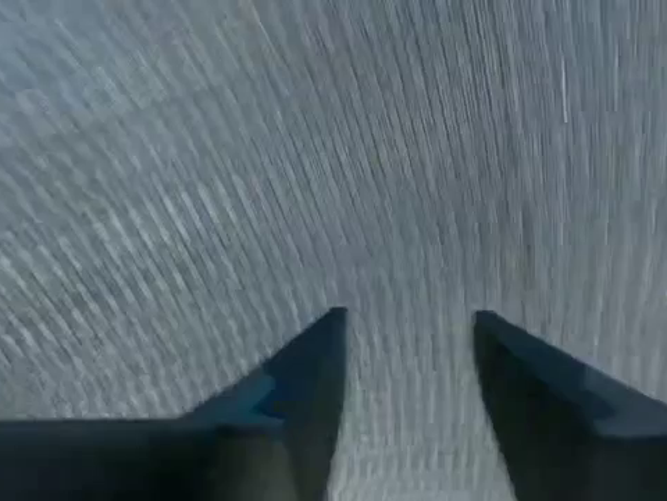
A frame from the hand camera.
> The spot at 207,21 and the spot at 343,452: which is further from the camera?
the spot at 343,452
> Camera-to-spot at 311,388 range?
6.8 centimeters
> For this image, determine the depth of the spot at 560,120.
10.2 centimeters
> At what distance from the camera does the spot at 619,73 appear?
9.4 centimeters
> Along the viewing direction, how far away is the spot at 363,247?
14.0 centimeters
> What's the camera's distance to the spot at 17,81?
14.0 centimeters
> What is the direct line distance between the spot at 343,452 and the spot at 17,81?
17.4 centimeters
> Tell me the distance between the spot at 207,21 and the spot at 311,388.
9.7 centimeters
